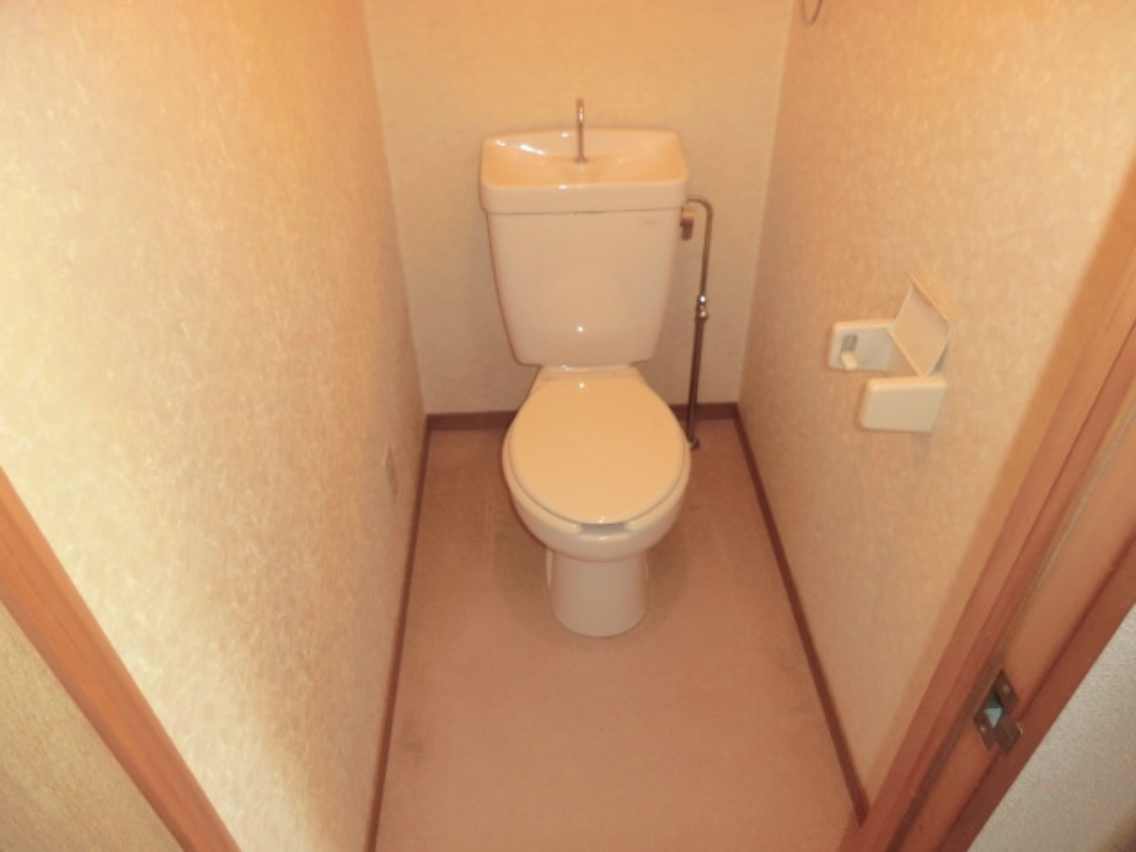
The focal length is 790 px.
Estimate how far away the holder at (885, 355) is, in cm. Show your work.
Edges: (911, 279), (911, 432)
Real size ≈ 20.8 cm
Size in the image = 432 − 279 = 153 px
Distance = focal length × real size ÷ size in the image = 790 × 20.8 ÷ 153 = 107.4 cm
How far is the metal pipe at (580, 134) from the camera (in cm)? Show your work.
Edges: (579, 97), (581, 163)
Real size ≈ 12.8 cm
Size in the image = √((581 − 579)² + (163 − 97)²) = 66 px
Distance = focal length × real size ÷ size in the image = 790 × 12.8 ÷ 66 = 153.2 cm
